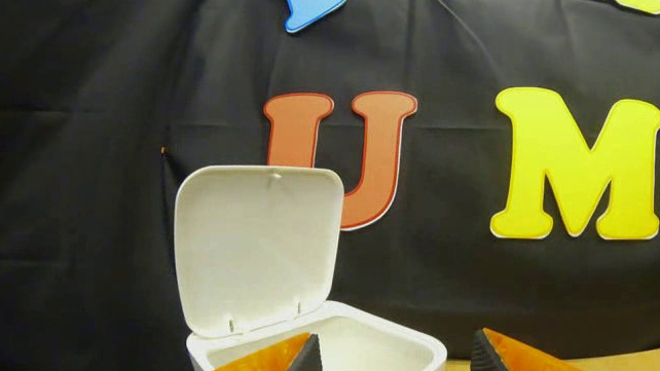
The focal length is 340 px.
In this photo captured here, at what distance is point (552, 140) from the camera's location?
44.6 cm

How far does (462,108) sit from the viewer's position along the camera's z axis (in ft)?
1.695

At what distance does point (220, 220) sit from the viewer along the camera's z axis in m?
0.264

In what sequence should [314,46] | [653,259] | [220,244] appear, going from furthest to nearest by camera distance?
[314,46]
[653,259]
[220,244]

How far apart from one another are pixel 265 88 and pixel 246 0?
0.313 meters

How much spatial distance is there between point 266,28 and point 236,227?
0.603 meters

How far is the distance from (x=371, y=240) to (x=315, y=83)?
0.357 meters

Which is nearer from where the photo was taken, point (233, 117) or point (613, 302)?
point (613, 302)

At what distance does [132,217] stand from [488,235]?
2.282ft

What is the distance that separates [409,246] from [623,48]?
0.615m

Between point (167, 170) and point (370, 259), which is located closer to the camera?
point (370, 259)

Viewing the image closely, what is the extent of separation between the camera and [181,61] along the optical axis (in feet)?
2.271

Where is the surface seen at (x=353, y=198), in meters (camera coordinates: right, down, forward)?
(0.040, 0.027, 0.577)

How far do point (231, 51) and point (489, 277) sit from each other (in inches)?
29.46

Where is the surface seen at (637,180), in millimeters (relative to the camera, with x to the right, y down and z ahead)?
(517, -19, 380)

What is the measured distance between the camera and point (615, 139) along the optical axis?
0.399m

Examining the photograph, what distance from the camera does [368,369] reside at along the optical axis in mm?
323

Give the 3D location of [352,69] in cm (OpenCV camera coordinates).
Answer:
(3.4, -25.5, 60.2)

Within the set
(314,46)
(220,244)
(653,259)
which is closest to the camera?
(220,244)

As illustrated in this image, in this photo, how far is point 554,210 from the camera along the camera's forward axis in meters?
0.446

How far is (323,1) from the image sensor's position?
0.635 metres

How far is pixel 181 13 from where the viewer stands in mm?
656

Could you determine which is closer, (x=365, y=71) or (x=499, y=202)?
(x=499, y=202)
